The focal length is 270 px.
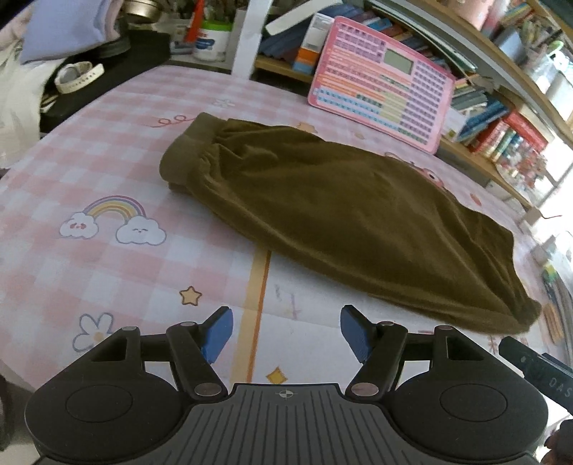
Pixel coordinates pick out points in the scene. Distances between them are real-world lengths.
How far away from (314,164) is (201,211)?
0.424 feet

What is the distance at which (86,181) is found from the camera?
0.208 metres

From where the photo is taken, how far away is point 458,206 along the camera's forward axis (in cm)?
36.7

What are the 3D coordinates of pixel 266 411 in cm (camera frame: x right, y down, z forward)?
(-0.5, 3.7, 5.2)

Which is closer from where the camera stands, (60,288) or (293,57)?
(60,288)

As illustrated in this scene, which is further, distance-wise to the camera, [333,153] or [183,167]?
[333,153]

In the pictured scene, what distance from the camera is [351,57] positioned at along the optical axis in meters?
0.415

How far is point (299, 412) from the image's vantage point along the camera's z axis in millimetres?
52

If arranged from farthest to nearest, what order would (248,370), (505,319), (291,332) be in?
(505,319) → (291,332) → (248,370)

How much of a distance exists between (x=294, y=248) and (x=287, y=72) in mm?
451

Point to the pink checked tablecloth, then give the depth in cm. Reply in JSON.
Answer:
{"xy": [72, 258], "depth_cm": 16.2}

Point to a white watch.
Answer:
(77, 77)

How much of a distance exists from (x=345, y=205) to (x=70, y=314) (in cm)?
25.3

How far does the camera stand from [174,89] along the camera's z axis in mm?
367

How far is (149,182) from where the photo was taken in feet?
0.760

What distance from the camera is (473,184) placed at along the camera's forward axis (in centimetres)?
53.2

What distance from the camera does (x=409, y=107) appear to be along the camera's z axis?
0.467 metres

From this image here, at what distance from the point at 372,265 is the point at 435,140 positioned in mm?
457

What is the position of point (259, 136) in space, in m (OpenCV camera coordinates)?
(-0.027, -0.109, 0.246)
